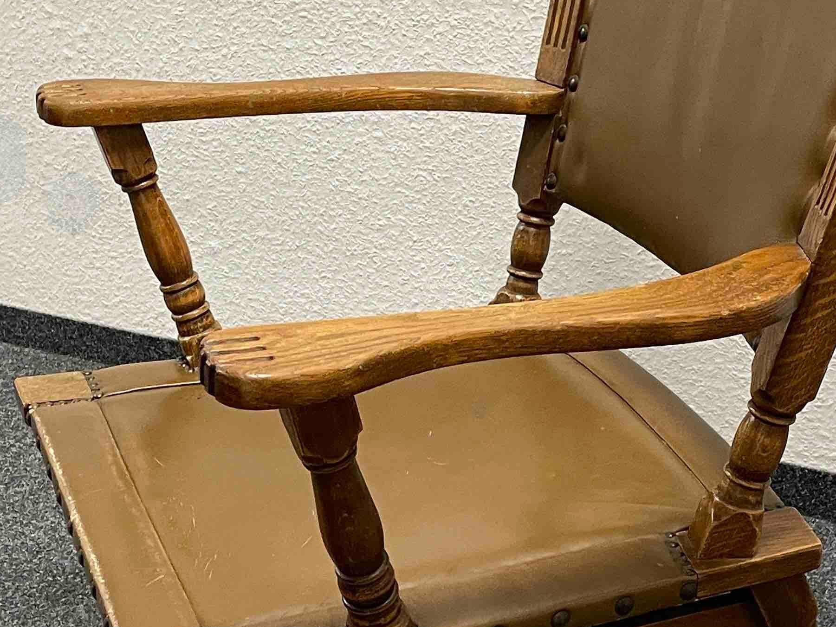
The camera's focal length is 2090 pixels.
Give me the depth of the surface at (392, 149). Use m. Round it. 2.3
how far between the surface at (795, 267) and the brown leather seat @ (437, 475)
Use m. Round it. 0.3
How far off is the brown leather seat from whoever took this picture (m)? Round it. 1.6
How far is the surface at (392, 149) away from the surface at (415, 476) (m)? Round it. 0.8
For this image, determine the depth of the surface at (739, 298). Use m. Round it. 1.4
Range to the surface at (415, 476) (m)? Round it. 1.6
